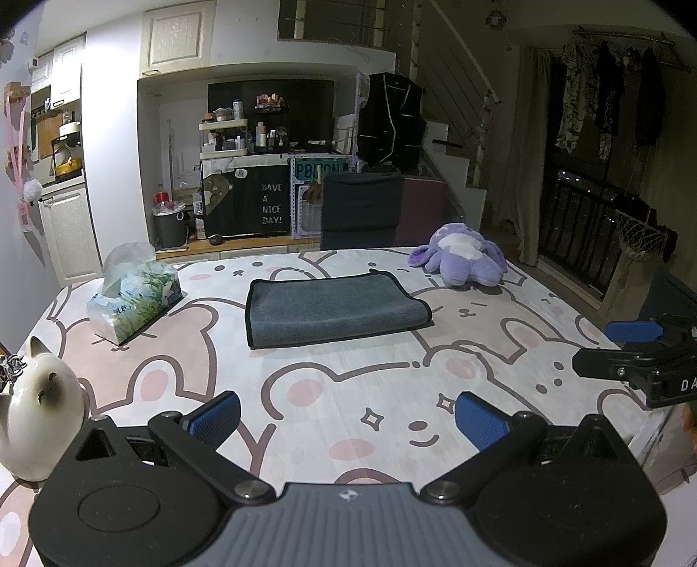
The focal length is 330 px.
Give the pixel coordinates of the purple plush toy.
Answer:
(462, 257)

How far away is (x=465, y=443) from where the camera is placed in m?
0.348

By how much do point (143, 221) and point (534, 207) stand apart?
10.810 ft

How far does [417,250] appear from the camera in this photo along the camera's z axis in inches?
30.44

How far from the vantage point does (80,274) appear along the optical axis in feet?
6.061

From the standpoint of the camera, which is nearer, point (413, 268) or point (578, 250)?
point (413, 268)

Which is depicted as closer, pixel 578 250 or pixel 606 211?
pixel 606 211

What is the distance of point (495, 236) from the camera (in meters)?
2.877

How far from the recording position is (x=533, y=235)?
2724mm

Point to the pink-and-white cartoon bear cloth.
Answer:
[349,393]

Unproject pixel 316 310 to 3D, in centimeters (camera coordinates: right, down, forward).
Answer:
(-5.2, -1.5, 54.8)

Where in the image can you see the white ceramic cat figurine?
(37, 419)

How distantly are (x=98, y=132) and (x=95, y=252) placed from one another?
0.870 meters

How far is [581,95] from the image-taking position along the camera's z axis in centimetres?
131.7

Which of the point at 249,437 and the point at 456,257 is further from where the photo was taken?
the point at 456,257

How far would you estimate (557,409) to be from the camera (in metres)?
0.387

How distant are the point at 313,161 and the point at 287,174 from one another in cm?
19.9

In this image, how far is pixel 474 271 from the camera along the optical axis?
2.124 feet

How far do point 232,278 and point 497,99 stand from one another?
8.400ft

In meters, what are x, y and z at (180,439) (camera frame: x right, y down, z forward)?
(-0.046, 0.033, 0.076)
